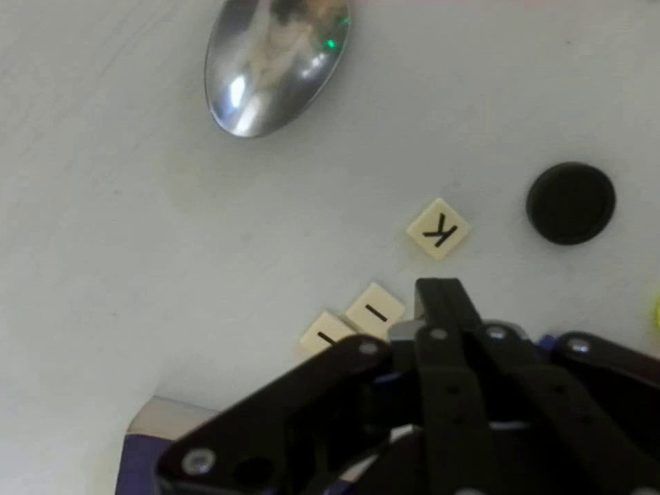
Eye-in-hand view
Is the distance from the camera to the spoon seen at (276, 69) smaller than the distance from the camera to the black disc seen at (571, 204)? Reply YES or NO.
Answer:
YES
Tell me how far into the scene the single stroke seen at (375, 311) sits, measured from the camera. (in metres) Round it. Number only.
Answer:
0.21
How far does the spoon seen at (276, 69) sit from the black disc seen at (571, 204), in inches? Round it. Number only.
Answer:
5
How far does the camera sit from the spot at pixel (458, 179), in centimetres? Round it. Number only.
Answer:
19
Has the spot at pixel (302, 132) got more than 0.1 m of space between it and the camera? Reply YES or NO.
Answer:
YES
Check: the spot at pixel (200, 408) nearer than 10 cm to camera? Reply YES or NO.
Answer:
NO
